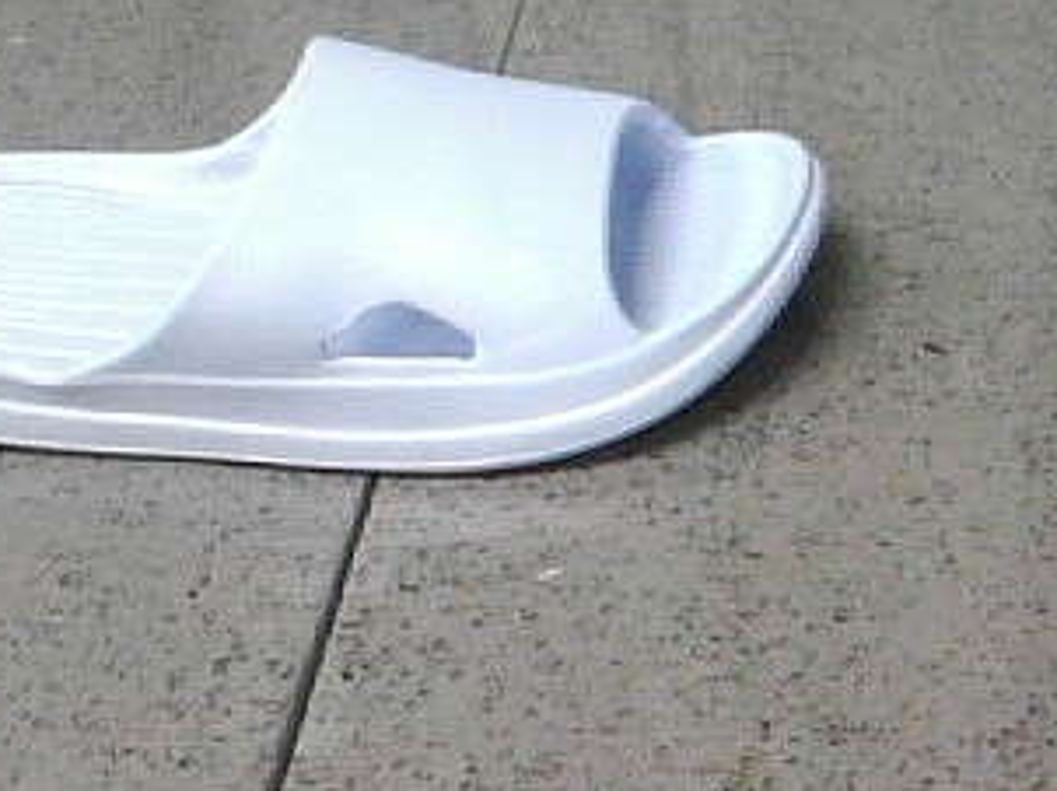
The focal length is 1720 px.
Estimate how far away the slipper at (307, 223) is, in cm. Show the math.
Physical size: about 9.8 cm
Edge pixels: (291, 464), (320, 38)
Size in the image = sqrt((320 - 291)^2 + (464 - 38)^2) = 427 px
Distance = focal length * physical size / size in the image = 1720 * 9.8 / 427 = 39.5 cm
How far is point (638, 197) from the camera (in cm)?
40.1
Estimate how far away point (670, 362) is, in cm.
36.8
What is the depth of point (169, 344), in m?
0.361
